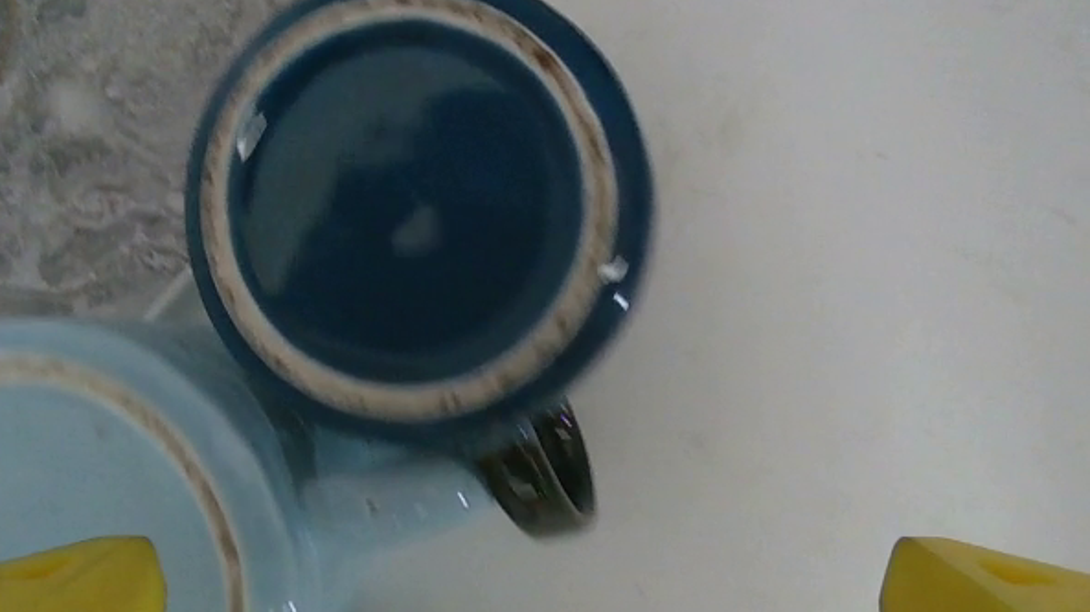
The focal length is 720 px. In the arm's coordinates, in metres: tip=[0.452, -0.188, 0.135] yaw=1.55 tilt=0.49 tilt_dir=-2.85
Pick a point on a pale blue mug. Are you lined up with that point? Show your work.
Pale blue mug: at (63, 493)
Where the gripper would land: (562, 490)
Gap right in the picture: about -0.090 m
Gap up in the picture: about 0.002 m
Picture right, in the arm's axes = (cos(yaw), sin(yaw)) = (cos(1.55), sin(1.55)) = (0.021, 1.000)
Picture up, in the arm's axes = (-sin(yaw), cos(yaw)) = (-1.000, 0.021)
Move = gap right * picture right + gap up * picture up = -0.090 * (0.021, 1.000) + 0.002 * (-1.000, 0.021) = (-0.004, -0.090) m
New position = tip + move = (0.452, -0.188) + (-0.004, -0.090) = (0.448, -0.278) m
Distance to move = sqrt((-0.004)^2 + (-0.090)^2) = 0.090 m
Lined up (within 0.02 m)? 0.090 >= 0.02, so no
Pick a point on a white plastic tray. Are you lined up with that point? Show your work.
White plastic tray: at (833, 197)
Where the gripper would land: (562, 490)
Gap right in the picture: about 0.066 m
Gap up in the picture: about 0.065 m
Picture right, in the arm's axes = (cos(yaw), sin(yaw)) = (cos(1.55), sin(1.55)) = (0.021, 1.000)
Picture up, in the arm's axes = (-sin(yaw), cos(yaw)) = (-1.000, 0.021)
Move = gap right * picture right + gap up * picture up = 0.066 * (0.021, 1.000) + 0.065 * (-1.000, 0.021) = (-0.064, 0.067) m
New position = tip + move = (0.452, -0.188) + (-0.064, 0.067) = (0.388, -0.121) m
Distance to move = sqrt((-0.064)^2 + 0.067^2) = 0.093 m
Lined up (within 0.02 m)? 0.093 >= 0.02, so no
